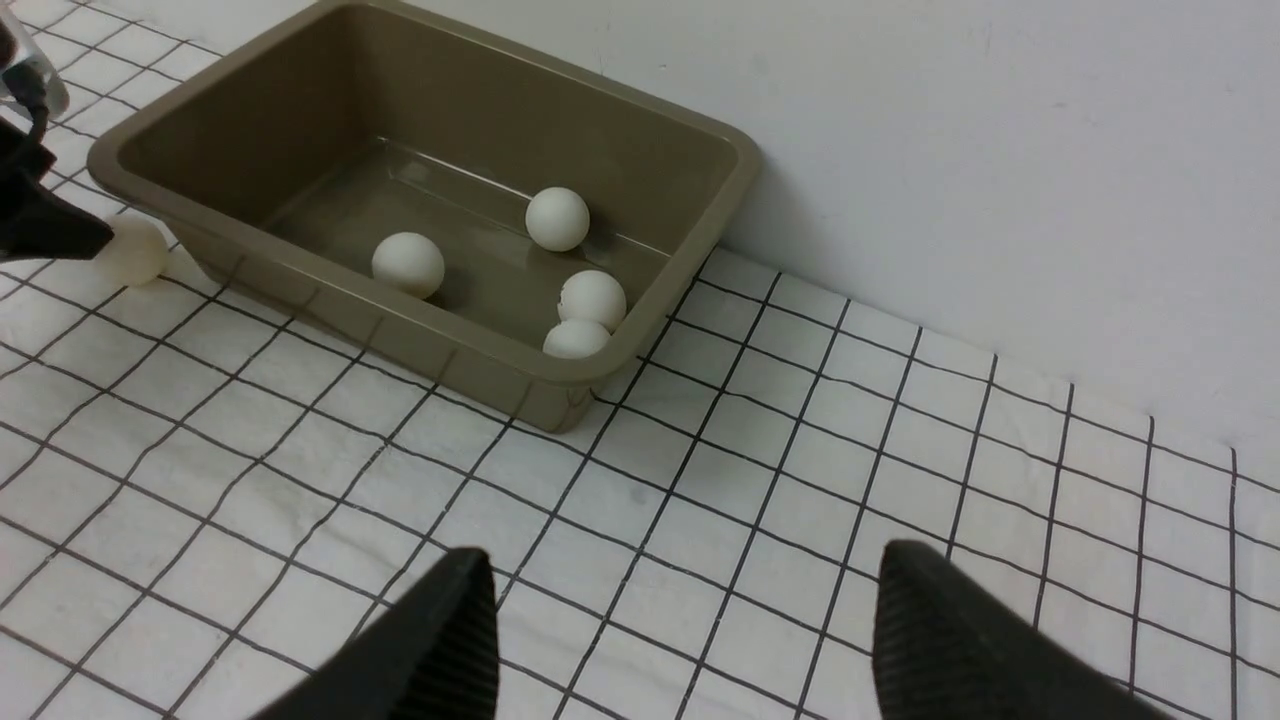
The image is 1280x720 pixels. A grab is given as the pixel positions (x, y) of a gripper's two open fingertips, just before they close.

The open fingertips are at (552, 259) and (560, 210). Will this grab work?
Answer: No

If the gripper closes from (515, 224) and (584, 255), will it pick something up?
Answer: Yes

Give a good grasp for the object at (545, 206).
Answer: [[503, 210], [611, 258]]

